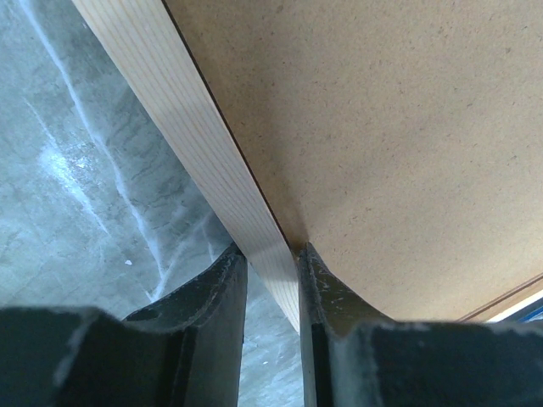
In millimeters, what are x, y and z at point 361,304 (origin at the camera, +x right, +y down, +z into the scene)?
(21, 24, 84)

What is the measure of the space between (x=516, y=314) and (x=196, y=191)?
1.080 feet

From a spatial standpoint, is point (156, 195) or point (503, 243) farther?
point (503, 243)

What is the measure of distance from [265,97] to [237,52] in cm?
1.5

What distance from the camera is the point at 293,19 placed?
0.093 meters

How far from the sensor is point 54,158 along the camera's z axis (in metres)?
0.105

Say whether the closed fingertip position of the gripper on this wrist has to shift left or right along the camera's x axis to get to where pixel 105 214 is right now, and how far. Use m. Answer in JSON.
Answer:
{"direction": "left", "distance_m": 0.056}

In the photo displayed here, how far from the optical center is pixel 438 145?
0.140 m

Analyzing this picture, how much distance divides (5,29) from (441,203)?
6.49 inches

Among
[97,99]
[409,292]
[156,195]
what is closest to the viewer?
[97,99]

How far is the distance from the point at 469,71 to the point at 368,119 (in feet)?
0.128

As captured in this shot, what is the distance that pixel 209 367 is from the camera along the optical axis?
0.249 ft

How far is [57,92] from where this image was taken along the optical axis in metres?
0.095

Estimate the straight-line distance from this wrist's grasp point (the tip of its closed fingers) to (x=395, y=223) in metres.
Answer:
0.057

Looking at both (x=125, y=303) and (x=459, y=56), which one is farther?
(x=125, y=303)

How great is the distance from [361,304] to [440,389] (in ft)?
0.183

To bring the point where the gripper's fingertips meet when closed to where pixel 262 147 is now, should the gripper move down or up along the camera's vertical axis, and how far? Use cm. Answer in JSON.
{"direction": "up", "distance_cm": 3.6}

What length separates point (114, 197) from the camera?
118mm

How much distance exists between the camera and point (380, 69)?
0.361 feet

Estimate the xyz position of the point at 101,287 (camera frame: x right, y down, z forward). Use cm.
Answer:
(-6.4, 3.1, 14.0)

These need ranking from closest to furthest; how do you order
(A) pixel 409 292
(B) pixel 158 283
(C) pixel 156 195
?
(C) pixel 156 195
(B) pixel 158 283
(A) pixel 409 292

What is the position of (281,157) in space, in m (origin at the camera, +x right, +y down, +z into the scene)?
(0.003, -0.015, 0.120)

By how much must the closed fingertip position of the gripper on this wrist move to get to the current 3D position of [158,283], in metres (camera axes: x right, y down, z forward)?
(-0.047, 0.014, 0.000)

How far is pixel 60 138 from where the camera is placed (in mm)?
102

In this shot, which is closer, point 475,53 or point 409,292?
point 475,53

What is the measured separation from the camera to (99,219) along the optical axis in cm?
12.2

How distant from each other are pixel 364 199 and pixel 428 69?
5.3 centimetres
